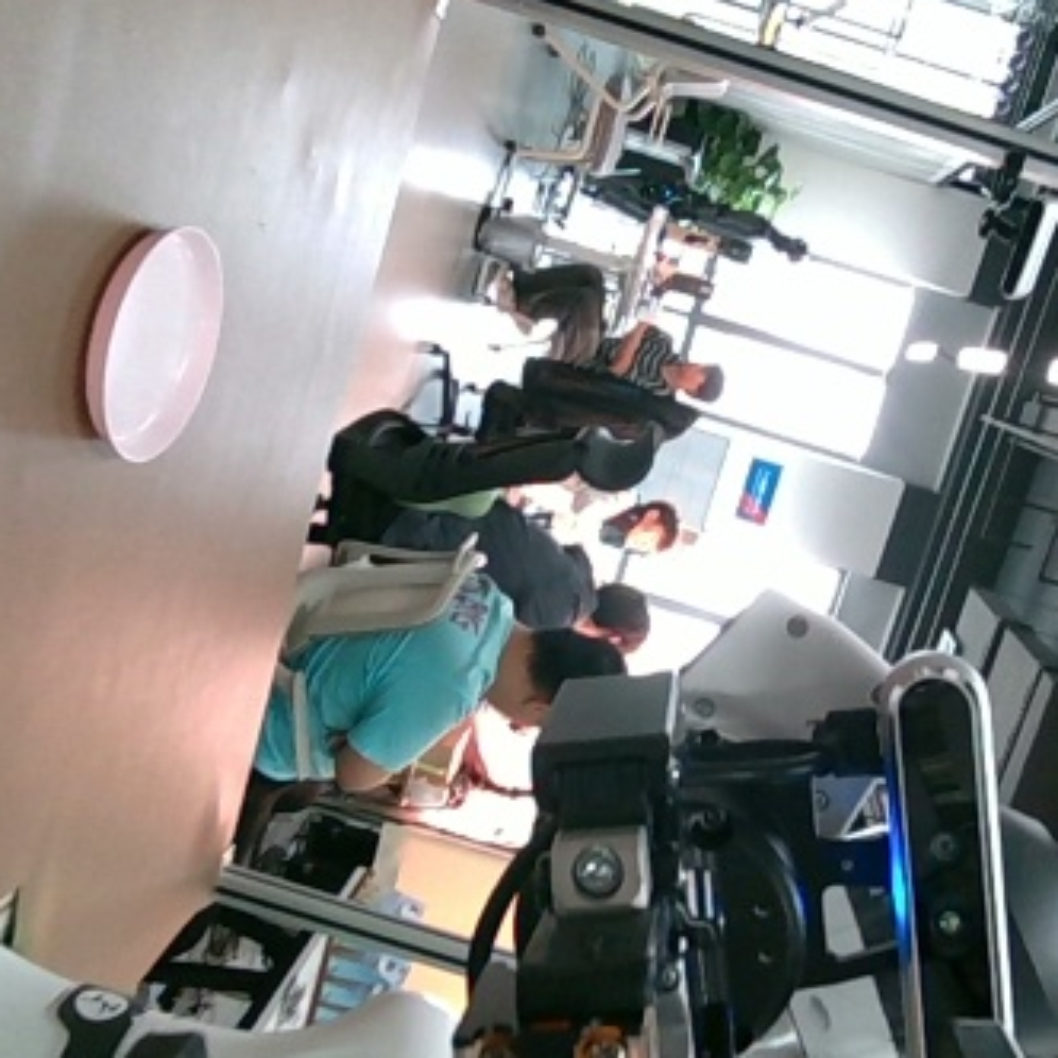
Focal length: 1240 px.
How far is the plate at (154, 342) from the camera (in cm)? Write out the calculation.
Real size ~ 17.9 cm
Edge pixels: (129, 460), (175, 232)
Size in pixels = sqrt((175 - 129)**2 + (460 - 232)**2) = 233 px
Depth = focal length * real size / size in pixels = 1240 * 17.9 / 233 = 95.3 cm
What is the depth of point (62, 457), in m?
0.871
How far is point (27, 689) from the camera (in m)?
0.925
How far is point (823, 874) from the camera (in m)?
0.365
